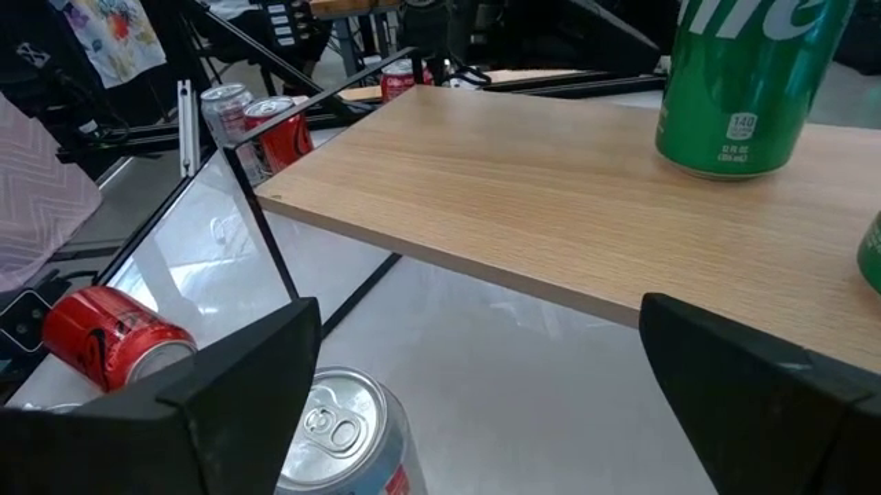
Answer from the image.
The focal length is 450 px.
Does 2 centimetres of forward motion overshoot the silver can seen at (353, 458), in terms of where the gripper's fingertips end up? Return a boolean.
=> False
Against the silver can seen at (353, 458), is the red Coke can seen at (108, 336) positioned right or left in this shot?
=> left
The silver can seen at (353, 458) stays put while the red Coke can seen at (108, 336) is moved to it. Is that move closer to the camera or farther from the camera?
=> closer
Regarding the picture, is the red Coke can seen at (108, 336) down or up from the silver can seen at (353, 458)?
=> up
